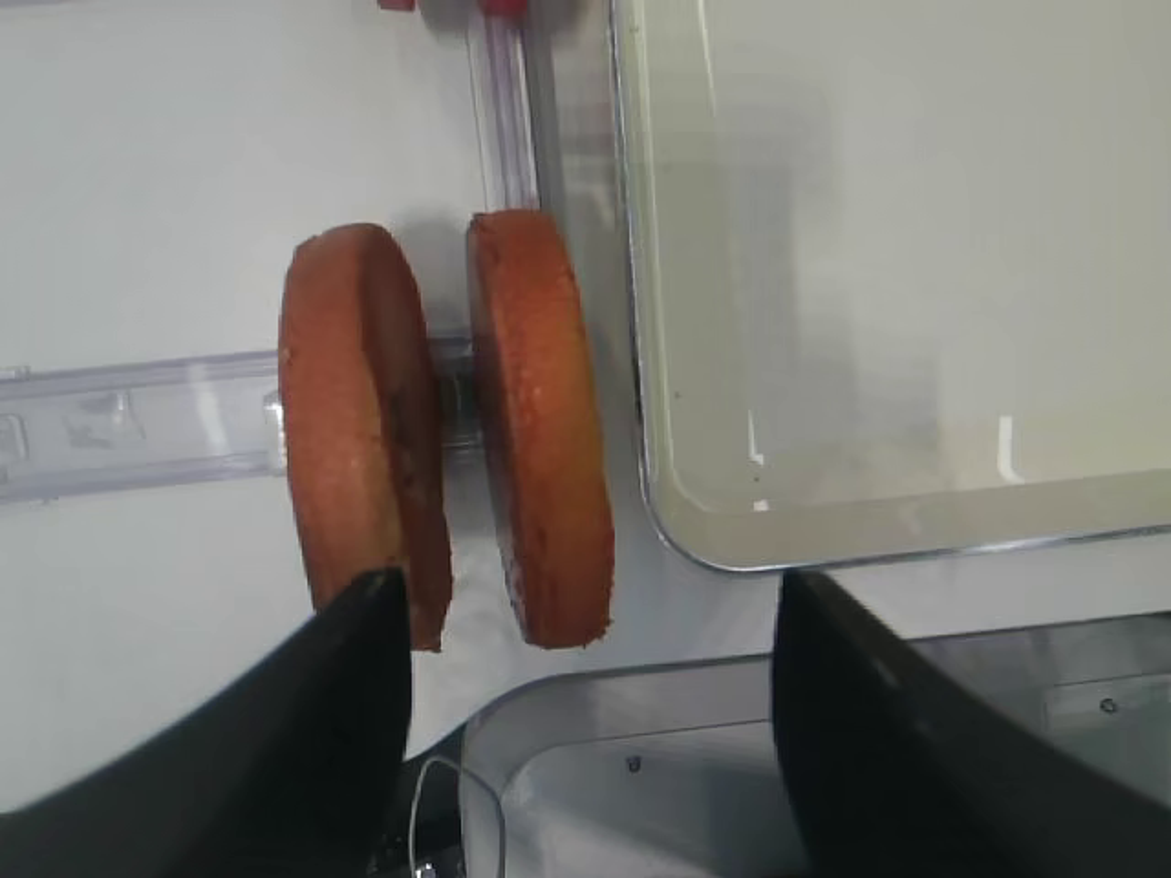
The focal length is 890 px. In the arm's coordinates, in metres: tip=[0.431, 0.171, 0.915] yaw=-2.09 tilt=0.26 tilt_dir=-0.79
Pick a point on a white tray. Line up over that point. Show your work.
White tray: at (826, 533)
Where the gripper would land: (577, 533)
Offset right in the image ~ 0.077 m
Offset up in the image ~ -0.028 m
Image right, in the arm's axes = (cos(yaw), sin(yaw)) = (cos(-2.09), sin(-2.09)) = (-0.496, -0.868)
Image up, in the arm's axes = (-sin(yaw), cos(yaw)) = (0.868, -0.496)
Move = offset right * image right + offset up * image up = 0.077 * (-0.496, -0.868) + (-0.028) * (0.868, -0.496) = (-0.062, -0.053) m
Goal = tip + move = (0.431, 0.171) + (-0.062, -0.053) = (0.369, 0.118) m
Distance to move = sqrt((-0.062)**2 + (-0.053)**2) = 0.082 m
Lined up already (within 0.02 m)? 0.082 >= 0.02, so no
